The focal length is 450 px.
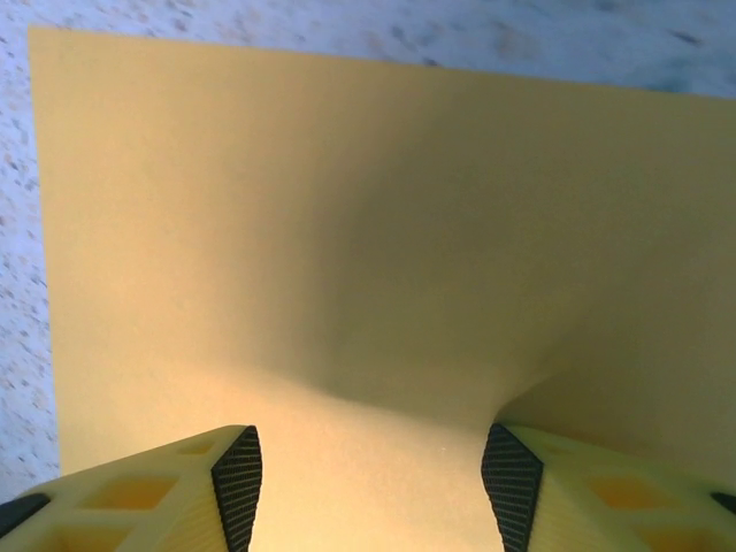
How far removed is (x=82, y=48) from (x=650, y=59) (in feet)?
0.414

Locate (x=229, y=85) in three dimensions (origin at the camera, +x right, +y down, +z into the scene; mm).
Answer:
(-31, -43, 98)

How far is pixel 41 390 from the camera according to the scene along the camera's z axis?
15.7 cm

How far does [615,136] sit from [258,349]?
0.088 m

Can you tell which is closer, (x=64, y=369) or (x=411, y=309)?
(x=411, y=309)

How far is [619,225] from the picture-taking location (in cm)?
7.4

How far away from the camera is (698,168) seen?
0.068m

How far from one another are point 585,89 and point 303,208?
0.057 metres

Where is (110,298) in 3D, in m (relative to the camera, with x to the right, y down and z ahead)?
(-0.075, 0.005, 0.130)

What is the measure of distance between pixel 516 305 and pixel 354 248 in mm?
34

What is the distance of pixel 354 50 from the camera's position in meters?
0.085

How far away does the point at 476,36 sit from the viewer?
0.251ft

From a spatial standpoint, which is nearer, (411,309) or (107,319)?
(411,309)

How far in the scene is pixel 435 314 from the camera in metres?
0.091

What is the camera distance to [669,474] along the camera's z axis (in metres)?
0.068

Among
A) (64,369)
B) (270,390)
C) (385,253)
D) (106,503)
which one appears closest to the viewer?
(106,503)

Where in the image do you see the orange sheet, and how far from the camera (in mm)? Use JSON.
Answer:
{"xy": [368, 230], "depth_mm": 92}

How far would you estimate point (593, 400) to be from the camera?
82mm
